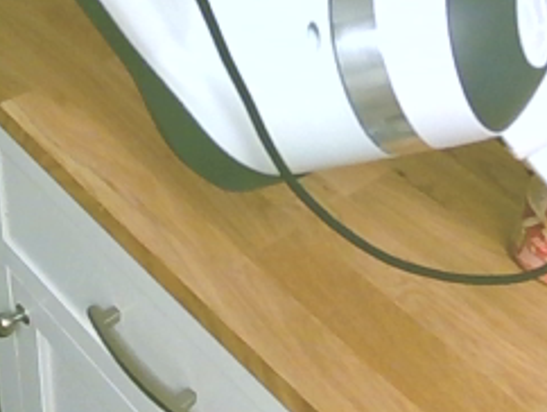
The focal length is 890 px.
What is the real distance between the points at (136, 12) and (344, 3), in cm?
8.4
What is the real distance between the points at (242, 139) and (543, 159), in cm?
15.5
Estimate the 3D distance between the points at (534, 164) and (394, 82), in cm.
13.3
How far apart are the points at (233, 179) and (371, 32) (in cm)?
11.0
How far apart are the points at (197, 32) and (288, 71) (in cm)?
4.7
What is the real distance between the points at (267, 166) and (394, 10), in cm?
10.0
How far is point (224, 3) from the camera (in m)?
0.39
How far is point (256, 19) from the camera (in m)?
0.38
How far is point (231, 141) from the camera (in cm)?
39.0
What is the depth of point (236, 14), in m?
0.38
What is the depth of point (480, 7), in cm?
33.1
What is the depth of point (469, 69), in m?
0.33
